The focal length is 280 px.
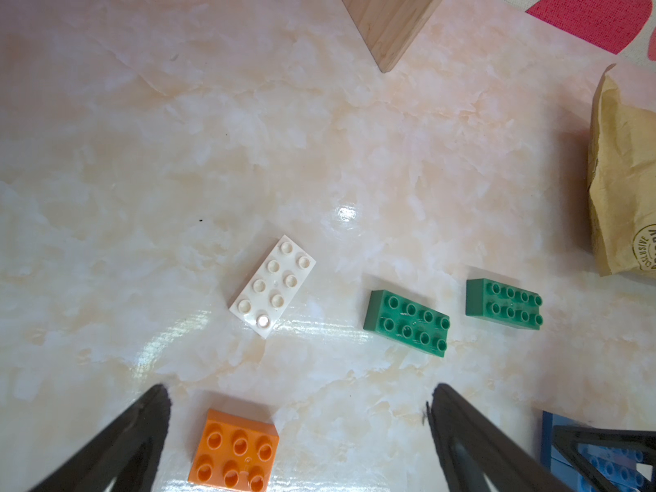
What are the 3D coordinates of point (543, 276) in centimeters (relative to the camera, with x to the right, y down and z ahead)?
(22.4, 2.9, 31.3)

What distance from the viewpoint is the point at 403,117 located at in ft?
0.946

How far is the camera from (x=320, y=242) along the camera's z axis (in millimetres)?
232

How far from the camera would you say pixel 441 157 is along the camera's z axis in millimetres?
296

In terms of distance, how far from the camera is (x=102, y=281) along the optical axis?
0.172m

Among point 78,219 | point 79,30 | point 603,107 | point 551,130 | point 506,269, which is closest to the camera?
point 78,219

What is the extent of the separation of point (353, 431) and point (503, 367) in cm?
15.6

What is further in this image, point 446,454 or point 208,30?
point 208,30

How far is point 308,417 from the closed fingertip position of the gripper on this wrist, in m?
0.129

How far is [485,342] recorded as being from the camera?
27.1cm

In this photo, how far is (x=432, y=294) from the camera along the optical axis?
0.857 ft

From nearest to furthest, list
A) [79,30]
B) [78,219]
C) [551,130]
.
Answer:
[78,219]
[79,30]
[551,130]

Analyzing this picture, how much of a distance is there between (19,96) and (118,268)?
13.5 cm

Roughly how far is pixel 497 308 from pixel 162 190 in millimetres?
291

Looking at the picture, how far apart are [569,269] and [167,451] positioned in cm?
41.0

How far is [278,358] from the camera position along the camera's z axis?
0.670 ft

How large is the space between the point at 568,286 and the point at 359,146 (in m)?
0.269

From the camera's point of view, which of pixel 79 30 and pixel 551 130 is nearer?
pixel 79 30

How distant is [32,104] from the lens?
174mm

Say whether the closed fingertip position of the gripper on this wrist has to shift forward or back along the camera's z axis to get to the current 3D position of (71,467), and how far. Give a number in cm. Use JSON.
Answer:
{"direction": "back", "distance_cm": 4.0}

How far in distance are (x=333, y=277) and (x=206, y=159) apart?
13.6cm

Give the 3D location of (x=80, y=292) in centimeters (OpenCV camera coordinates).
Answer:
(-16.2, 2.8, 16.7)

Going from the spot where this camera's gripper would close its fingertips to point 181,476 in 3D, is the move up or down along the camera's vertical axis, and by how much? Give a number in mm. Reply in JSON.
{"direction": "down", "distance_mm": 90}

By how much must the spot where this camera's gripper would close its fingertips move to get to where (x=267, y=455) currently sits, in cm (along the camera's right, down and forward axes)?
(-3.0, 7.5, 7.7)

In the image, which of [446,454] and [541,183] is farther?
[541,183]

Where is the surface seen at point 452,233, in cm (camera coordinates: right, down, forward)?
(11.9, -1.2, 28.2)

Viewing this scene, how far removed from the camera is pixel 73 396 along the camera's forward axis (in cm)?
15.6
